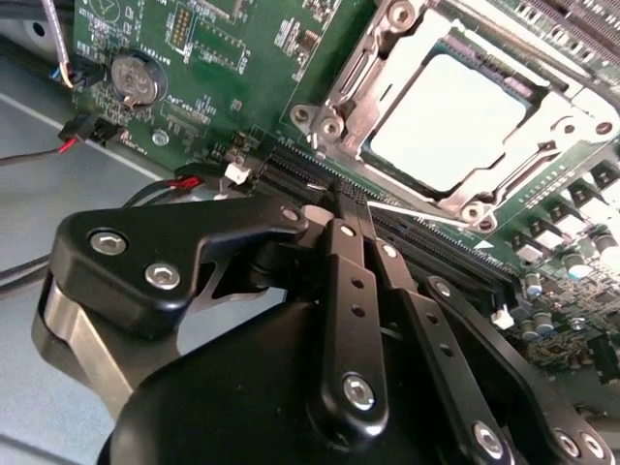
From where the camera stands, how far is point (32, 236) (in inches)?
5.87

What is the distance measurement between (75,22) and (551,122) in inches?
7.22

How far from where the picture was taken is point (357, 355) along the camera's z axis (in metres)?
0.072

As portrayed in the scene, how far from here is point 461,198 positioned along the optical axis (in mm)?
157

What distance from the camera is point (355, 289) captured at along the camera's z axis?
0.092 meters

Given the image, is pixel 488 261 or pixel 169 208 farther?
pixel 488 261

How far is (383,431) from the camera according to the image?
6.8 cm

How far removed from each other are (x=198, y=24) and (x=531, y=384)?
156 mm

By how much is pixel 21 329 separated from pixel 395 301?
11.9cm

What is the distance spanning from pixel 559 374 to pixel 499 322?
8.6cm

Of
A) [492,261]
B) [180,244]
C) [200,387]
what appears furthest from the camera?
[492,261]

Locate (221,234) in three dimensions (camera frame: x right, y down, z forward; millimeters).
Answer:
(-21, 1, 93)

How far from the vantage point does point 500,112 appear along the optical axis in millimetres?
130

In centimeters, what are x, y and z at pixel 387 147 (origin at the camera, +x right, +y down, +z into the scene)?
(3.0, -3.2, 14.8)

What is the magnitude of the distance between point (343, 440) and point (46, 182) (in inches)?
6.51

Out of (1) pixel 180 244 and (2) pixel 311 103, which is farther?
(2) pixel 311 103

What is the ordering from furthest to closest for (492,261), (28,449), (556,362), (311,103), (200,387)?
(556,362) → (492,261) → (311,103) → (28,449) → (200,387)

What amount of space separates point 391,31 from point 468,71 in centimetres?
2.8

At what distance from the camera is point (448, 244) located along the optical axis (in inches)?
7.10

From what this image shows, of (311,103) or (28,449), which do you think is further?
(311,103)

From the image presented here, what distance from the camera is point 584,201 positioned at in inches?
5.80

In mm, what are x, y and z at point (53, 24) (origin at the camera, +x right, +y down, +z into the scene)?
(-89, -72, 132)

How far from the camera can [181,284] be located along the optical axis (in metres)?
0.074
